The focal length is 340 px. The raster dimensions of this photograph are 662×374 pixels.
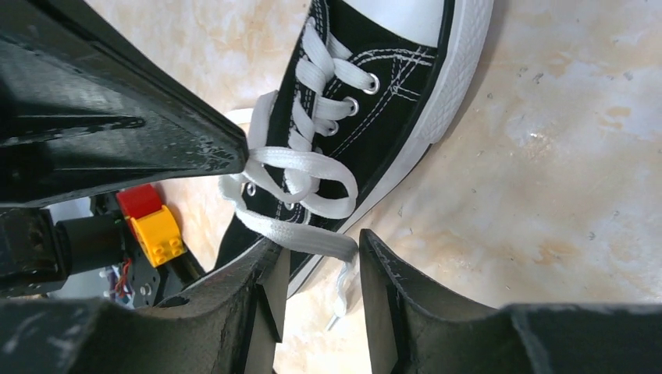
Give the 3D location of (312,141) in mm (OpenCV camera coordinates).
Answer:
(-9, -23, 162)

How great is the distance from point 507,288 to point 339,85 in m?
0.123

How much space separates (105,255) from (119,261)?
0.021 m

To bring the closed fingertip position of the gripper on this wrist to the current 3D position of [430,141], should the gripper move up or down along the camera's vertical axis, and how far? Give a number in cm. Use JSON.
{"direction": "up", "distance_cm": 4.3}

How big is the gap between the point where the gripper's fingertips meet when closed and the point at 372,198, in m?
0.038

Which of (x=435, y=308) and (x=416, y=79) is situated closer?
(x=435, y=308)

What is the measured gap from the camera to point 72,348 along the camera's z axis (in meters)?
0.031

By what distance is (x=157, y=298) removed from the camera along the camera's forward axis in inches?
14.66

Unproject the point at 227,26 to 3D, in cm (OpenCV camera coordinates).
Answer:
(-8.0, -12.7, 26.0)

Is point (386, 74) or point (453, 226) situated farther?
point (453, 226)

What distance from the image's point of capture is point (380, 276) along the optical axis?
9.1 centimetres

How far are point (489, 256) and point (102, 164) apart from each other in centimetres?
16.6

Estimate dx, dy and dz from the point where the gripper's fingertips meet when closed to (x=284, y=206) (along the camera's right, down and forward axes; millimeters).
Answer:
(-21, -11, 33)

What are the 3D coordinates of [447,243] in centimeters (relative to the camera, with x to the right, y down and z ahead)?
(5.9, 2.7, 17.0)

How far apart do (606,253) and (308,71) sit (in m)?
0.144

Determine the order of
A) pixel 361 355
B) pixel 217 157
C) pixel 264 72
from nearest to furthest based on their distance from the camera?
1. pixel 217 157
2. pixel 361 355
3. pixel 264 72

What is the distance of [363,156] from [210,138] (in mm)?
76

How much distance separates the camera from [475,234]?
0.161 metres

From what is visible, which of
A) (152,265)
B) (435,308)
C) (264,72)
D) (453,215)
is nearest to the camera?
(435,308)

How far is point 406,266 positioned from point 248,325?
0.048 metres

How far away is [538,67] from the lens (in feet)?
0.453

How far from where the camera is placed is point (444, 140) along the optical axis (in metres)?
0.166

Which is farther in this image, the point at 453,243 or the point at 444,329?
the point at 453,243

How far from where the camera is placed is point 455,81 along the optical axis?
0.458ft

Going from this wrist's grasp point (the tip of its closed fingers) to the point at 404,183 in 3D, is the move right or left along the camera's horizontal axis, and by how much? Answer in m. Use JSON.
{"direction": "right", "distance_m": 0.043}

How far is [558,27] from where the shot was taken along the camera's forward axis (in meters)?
0.132

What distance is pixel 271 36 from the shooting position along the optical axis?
23.2 centimetres
